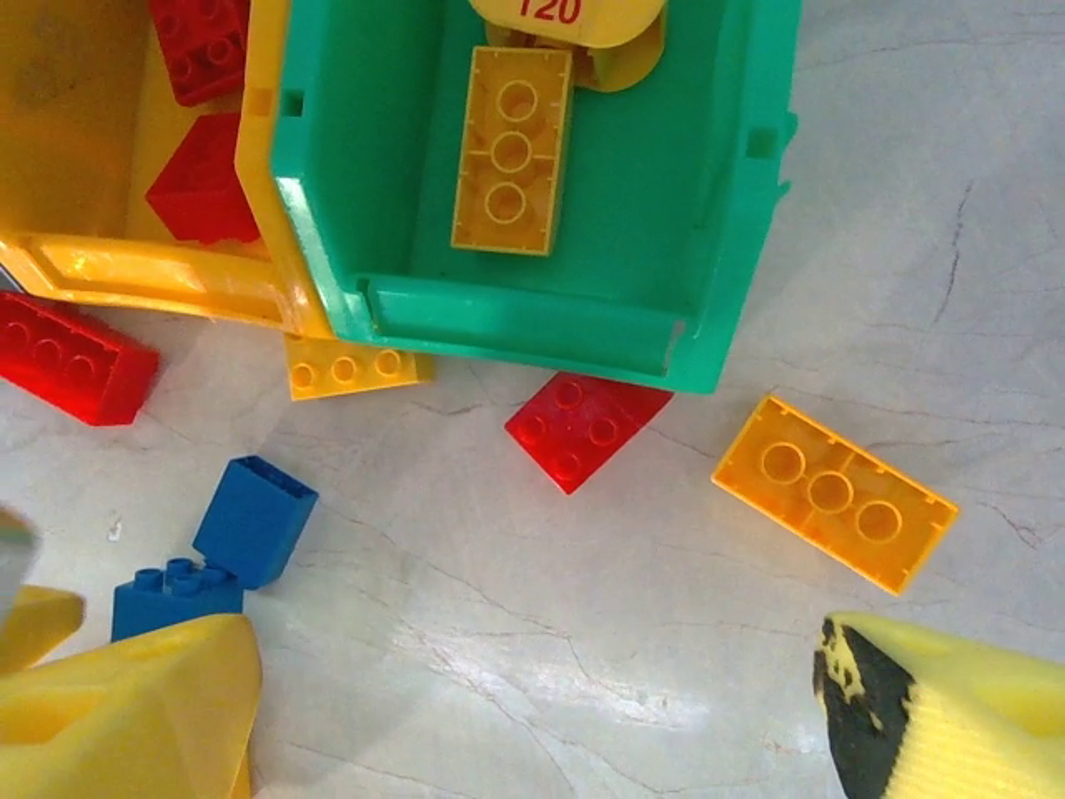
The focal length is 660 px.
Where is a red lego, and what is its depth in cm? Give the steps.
Location: (586, 428)
Endpoints: (554, 375), (621, 447)
Span in pixels = √((621 - 554)² + (447 - 375)²) = 98 px
True span ≈ 3.1 cm
Distance = focal length · true span / span in pixels = 660 · 3.1 / 98 = 20.9 cm
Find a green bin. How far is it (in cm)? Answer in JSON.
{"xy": [533, 317], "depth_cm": 18.8}
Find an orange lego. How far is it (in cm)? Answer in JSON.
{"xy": [834, 493], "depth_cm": 19.6}
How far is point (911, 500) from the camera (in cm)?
19.1
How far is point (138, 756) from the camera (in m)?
0.067
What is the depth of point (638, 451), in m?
0.226
